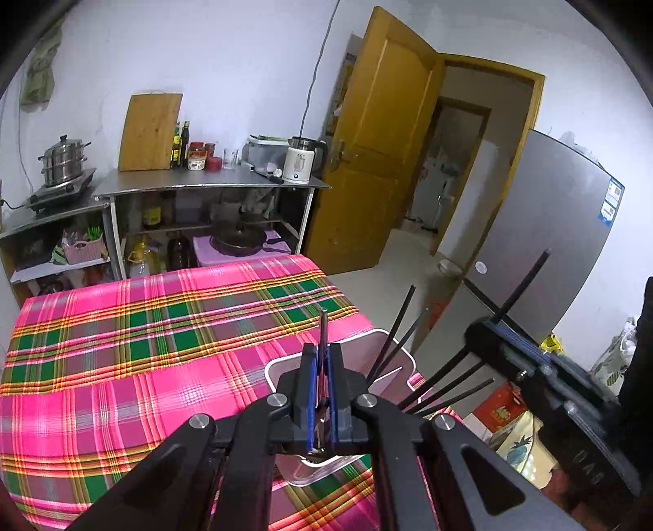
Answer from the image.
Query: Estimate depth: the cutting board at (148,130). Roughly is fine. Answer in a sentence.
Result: The cutting board at (148,130) appears at a camera distance of 89 centimetres.
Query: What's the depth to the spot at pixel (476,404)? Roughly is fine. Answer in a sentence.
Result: The camera's distance to the spot at pixel (476,404) comes out to 103 centimetres.
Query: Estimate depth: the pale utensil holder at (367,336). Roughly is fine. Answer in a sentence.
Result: Relative to the camera, the pale utensil holder at (367,336) sits at a depth of 27 centimetres.
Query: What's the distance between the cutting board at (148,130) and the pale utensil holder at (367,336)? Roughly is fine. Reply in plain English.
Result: Straight-line distance, the cutting board at (148,130) to the pale utensil holder at (367,336): 145 centimetres.
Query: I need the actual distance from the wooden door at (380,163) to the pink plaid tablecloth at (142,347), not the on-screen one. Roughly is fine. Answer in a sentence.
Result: A straight line from the wooden door at (380,163) to the pink plaid tablecloth at (142,347) would be 167 centimetres long.
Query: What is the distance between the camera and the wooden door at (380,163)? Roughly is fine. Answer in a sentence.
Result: The camera's distance to the wooden door at (380,163) comes out to 153 centimetres.
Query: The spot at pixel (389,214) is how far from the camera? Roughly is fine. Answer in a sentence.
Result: In camera coordinates, the spot at pixel (389,214) has a depth of 193 centimetres.
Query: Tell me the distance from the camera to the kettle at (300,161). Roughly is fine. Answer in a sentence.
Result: The depth of the kettle at (300,161) is 113 centimetres.
